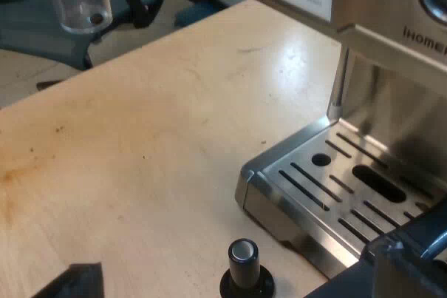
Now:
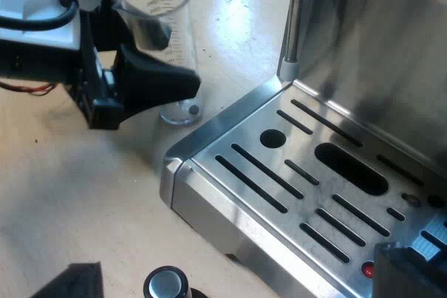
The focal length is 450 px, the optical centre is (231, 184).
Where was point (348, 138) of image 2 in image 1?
[379, 162]
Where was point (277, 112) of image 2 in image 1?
[325, 141]
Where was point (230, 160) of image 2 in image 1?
[289, 174]
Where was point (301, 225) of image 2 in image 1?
[339, 219]
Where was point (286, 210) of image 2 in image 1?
[328, 209]
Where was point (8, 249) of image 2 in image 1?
[125, 231]
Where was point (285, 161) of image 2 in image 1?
[330, 176]
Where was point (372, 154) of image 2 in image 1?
[396, 175]
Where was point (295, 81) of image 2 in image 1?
[340, 120]
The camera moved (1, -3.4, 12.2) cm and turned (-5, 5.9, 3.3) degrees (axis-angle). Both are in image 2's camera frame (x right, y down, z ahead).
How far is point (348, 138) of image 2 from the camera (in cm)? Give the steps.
Same point in image 1: (379, 162)
Lens distortion: small
Corrected for the turn = (379, 162) rotated by (5, -5.9, -3.3) degrees = (328, 116)
Shift in y = 116 - 138 = -22 px
Pixels from centre = 116 - 184 = -68 px
Depth = (focal length · move down - pixels from centre · move ahead) / shift = (450 · (-3.4) - (-68) · 12.2) / (-22) = (-1530 - (-829.6)) / (-22) = -700.4 / (-22) = 31.8 cm
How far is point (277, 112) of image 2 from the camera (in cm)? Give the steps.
Same point in image 1: (325, 141)
Lens distortion: small
Corrected for the turn = (325, 141) rotated by (5, -5.9, -3.3) degrees = (275, 98)
Shift in y = 98 - 112 = -14 px
Pixels from centre = 98 - 184 = -86 px
Depth = (focal length · move down - pixels from centre · move ahead) / shift = (450 · (-3.4) - (-86) · 12.2) / (-14) = (-1530 - (-1049.2)) / (-14) = -480.8 / (-14) = 34.3 cm
